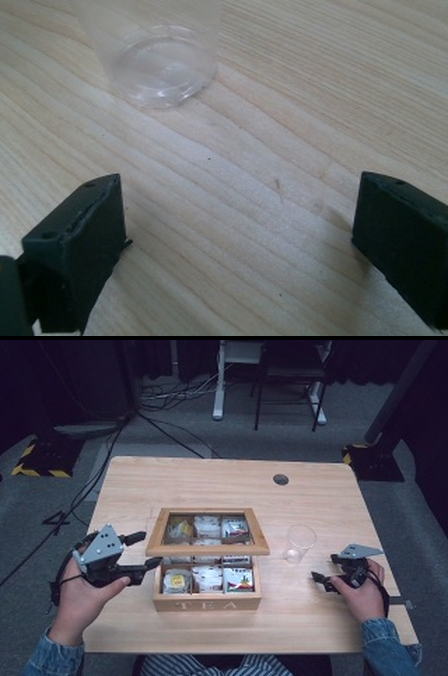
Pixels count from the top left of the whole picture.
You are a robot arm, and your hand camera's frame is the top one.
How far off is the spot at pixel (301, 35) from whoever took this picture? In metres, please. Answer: 0.155 m.
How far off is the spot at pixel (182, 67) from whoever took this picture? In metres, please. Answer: 0.124 m.
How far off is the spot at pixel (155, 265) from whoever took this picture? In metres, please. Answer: 0.098 m.
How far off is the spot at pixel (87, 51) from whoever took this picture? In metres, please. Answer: 0.146 m.
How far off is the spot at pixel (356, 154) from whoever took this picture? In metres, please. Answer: 0.121 m.
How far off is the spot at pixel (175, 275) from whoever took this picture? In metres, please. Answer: 0.096 m.
